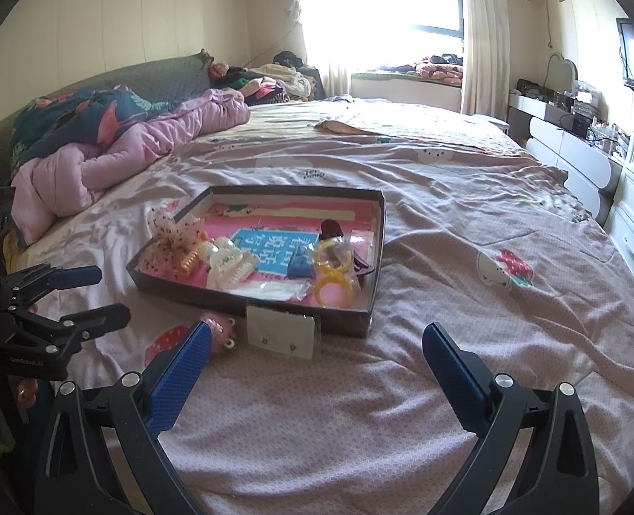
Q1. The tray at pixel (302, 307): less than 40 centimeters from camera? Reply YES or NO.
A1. YES.

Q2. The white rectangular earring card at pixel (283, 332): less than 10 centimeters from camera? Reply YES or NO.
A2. NO.

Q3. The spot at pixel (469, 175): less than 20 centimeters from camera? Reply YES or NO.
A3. NO.

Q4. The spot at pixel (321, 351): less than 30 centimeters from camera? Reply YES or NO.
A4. YES.

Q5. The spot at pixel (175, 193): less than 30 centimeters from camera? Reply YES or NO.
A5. NO.

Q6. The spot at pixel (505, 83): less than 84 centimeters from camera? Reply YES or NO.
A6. NO.

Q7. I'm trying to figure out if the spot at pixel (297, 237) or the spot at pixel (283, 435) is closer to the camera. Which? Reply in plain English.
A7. The spot at pixel (283, 435), I think.

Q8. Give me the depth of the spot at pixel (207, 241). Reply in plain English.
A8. The spot at pixel (207, 241) sits about 33.0 centimeters away.

